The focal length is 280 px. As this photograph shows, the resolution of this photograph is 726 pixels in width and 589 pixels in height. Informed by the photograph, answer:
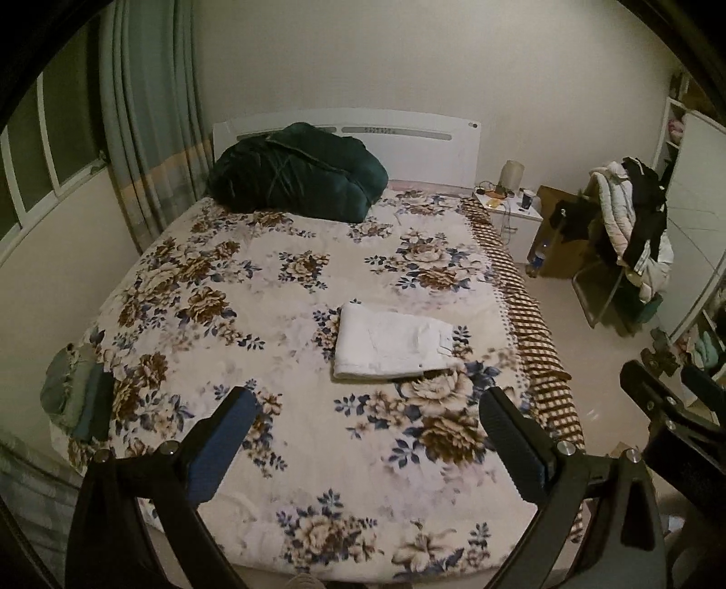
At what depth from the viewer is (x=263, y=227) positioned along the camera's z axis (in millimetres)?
1126

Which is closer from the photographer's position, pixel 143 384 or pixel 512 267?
pixel 143 384

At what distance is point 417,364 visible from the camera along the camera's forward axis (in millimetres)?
645

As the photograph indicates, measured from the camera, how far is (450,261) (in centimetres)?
101.4

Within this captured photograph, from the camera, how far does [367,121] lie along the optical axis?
141.3 cm

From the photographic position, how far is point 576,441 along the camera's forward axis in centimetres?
51.4

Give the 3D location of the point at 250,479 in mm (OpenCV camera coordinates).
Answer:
(-249, 368, 475)

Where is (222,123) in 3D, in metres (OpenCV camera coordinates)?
(-0.974, -1.246, 1.377)

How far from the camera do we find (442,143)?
1476mm

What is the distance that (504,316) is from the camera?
31.81 inches

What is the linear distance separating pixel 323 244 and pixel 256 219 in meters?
0.402

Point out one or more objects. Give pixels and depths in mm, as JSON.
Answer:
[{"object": "dark green quilt", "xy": [297, 171], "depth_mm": 1151}, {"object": "bed", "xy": [281, 511], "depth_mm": 438}]

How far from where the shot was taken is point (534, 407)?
584 mm

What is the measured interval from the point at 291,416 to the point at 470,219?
47.72 inches

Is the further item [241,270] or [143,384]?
[241,270]

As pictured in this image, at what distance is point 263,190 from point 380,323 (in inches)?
34.76

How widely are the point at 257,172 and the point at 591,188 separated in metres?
2.155

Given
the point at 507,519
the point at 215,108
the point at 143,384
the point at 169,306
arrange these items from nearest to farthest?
1. the point at 507,519
2. the point at 143,384
3. the point at 169,306
4. the point at 215,108
